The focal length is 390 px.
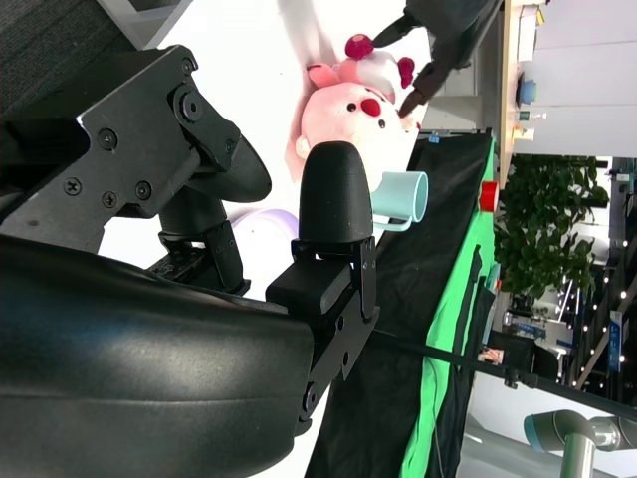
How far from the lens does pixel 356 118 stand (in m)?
0.43
